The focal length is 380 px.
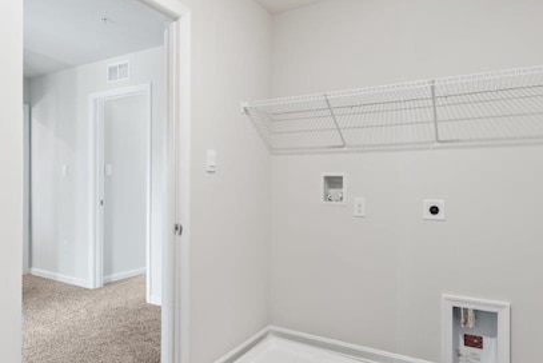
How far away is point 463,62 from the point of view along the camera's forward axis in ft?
7.27

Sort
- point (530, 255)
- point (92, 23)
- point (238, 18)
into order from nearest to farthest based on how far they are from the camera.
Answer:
1. point (530, 255)
2. point (238, 18)
3. point (92, 23)

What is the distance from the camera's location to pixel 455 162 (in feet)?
7.31

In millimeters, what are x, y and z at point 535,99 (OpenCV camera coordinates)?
(1398, -433, 2043)

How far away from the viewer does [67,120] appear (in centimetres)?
429

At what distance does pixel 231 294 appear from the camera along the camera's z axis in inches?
94.8

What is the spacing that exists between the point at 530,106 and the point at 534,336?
1.23 meters

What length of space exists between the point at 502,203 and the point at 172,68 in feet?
6.35

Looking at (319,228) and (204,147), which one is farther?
(319,228)

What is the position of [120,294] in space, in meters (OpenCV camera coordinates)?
(-1.55, 1.16, 3.87)

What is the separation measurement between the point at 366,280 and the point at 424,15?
5.53 feet

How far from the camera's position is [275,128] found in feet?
9.16

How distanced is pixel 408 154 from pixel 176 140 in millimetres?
1390

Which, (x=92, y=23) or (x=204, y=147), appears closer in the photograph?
(x=204, y=147)

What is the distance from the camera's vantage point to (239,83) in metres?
2.49

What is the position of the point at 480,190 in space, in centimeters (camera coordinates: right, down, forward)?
(118, 5, 216)

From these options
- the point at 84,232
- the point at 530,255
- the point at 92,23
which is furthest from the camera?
the point at 84,232

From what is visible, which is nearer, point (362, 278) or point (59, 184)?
point (362, 278)

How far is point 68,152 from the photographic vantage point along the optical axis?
4290 millimetres

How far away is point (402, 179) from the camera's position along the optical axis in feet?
7.79

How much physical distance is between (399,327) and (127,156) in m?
3.59

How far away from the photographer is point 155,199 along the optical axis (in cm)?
375

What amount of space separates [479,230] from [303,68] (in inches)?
60.8
